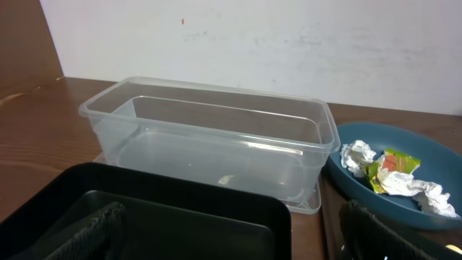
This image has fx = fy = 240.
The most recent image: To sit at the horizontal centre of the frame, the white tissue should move left.
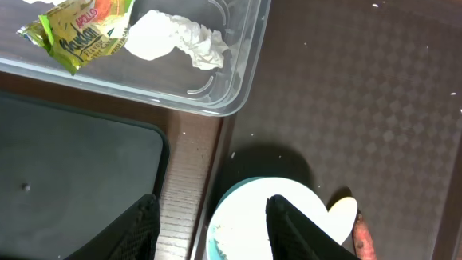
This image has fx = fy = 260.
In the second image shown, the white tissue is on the left.
